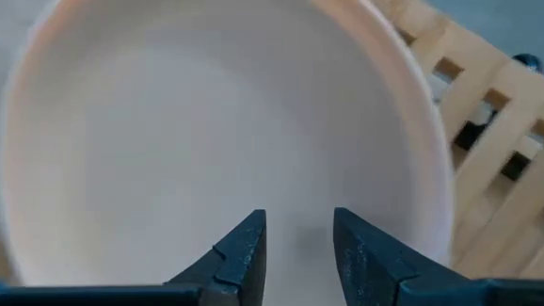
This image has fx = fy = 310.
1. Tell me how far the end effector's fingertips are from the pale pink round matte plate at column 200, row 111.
~6.7 cm
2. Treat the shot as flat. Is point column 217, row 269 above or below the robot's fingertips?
below
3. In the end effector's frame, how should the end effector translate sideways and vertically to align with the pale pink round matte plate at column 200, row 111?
left: 4.3 cm, up: 3.2 cm
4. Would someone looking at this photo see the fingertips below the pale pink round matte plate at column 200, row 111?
yes
